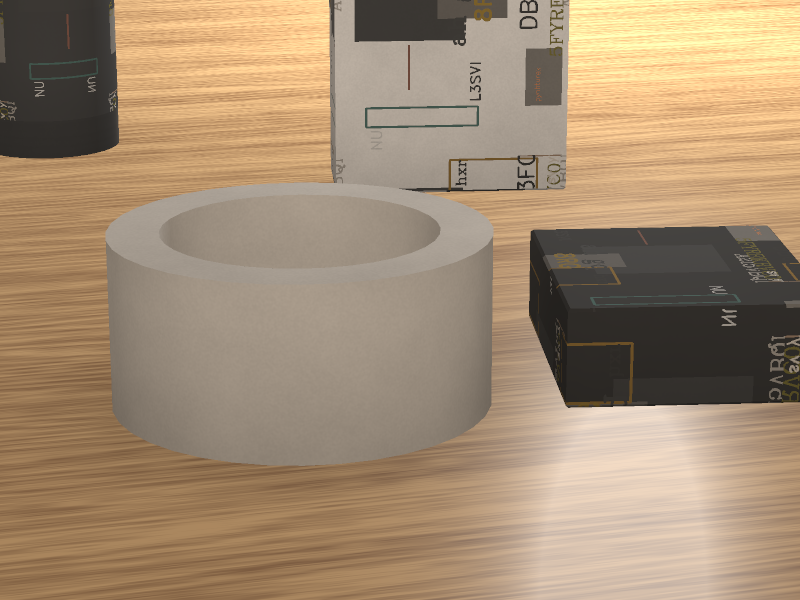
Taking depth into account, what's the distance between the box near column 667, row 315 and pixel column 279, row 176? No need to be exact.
About 289 mm
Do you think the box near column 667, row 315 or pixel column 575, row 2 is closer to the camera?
The box near column 667, row 315
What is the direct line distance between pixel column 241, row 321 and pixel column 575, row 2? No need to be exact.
About 721 mm
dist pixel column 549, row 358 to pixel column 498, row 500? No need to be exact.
About 102 mm
